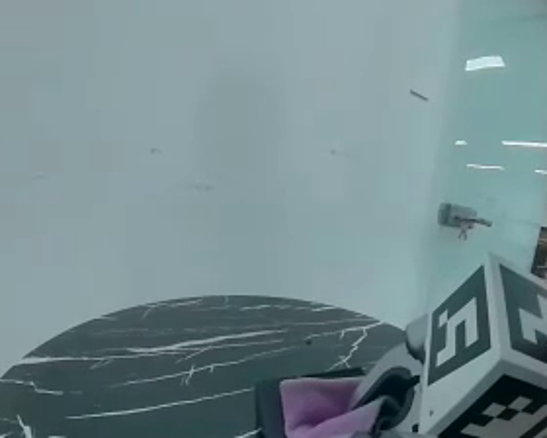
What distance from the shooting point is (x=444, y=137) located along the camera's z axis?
98.3 cm

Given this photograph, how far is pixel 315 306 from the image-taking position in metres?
0.76

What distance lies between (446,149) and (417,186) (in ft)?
0.67

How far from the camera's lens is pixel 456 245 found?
3.365 ft

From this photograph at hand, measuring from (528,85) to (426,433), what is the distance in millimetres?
1674

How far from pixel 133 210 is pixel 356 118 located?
0.67 meters

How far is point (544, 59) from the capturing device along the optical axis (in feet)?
3.56

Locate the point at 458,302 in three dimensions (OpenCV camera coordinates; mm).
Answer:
(94, 41, 128)

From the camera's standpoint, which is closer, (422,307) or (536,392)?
(536,392)

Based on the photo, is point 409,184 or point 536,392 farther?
point 409,184

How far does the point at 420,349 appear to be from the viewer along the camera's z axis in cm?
15.5

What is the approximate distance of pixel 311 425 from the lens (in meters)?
0.20

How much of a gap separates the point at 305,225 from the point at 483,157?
2.710 feet

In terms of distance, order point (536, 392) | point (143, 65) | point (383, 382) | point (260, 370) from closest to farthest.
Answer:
1. point (536, 392)
2. point (383, 382)
3. point (260, 370)
4. point (143, 65)

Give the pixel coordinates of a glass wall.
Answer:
(522, 169)

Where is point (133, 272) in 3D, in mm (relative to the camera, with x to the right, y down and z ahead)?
(-359, 122, 762)

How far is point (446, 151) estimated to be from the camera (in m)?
0.99

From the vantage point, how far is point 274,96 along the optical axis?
83.5 centimetres
